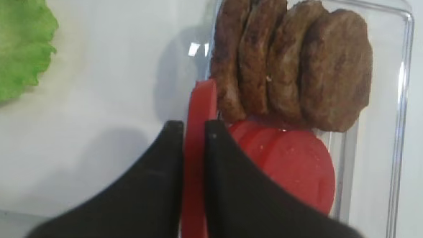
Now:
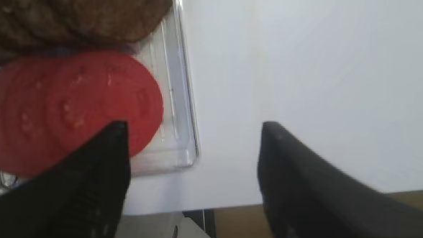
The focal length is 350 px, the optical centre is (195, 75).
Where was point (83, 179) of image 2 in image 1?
on the gripper
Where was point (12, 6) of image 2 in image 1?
[273, 77]
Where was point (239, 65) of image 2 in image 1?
[404, 176]
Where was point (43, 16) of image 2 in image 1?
[292, 93]
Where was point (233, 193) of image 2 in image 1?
out of view
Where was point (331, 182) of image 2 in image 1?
on the gripper
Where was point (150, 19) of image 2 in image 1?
[353, 114]
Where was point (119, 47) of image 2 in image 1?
[312, 129]
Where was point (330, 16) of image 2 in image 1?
out of view
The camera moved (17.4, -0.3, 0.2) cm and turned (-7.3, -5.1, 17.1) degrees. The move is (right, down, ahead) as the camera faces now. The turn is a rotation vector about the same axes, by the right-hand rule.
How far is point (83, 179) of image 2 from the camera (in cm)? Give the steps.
Match in image 1: it moves with the camera, so can't triangulate
Estimated depth ≈ 7.8 cm
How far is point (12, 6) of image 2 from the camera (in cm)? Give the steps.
Match in image 1: (273, 77)
Lens distortion: small
With the camera's turn undone = (273, 77) rotated by (7.3, 5.1, -17.1) degrees = (297, 4)
Disparity in x = 297 − 12 = 285 px
Pixels from centre = 297 − 195 = 102 px
Depth = (focal length × move right − pixels from centre × move ahead) / disparity = (350 × 17.4 − 102 × 0.2) / 285 = (6090 − 20.4) / 285 = 6069.6 / 285 = 21.3 cm
